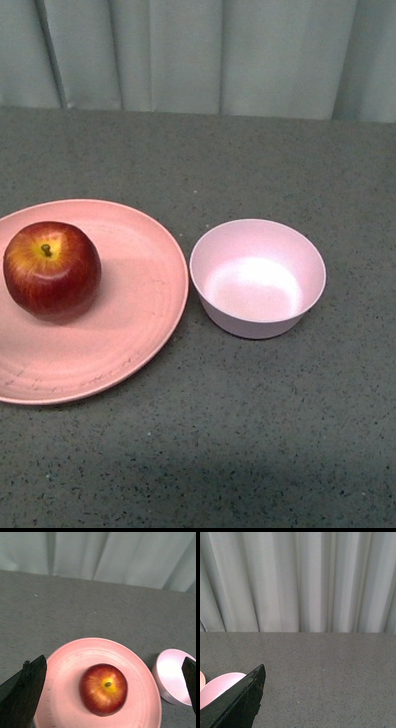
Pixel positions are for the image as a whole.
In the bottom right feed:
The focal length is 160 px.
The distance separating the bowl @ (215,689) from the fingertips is 41.2 centimetres.
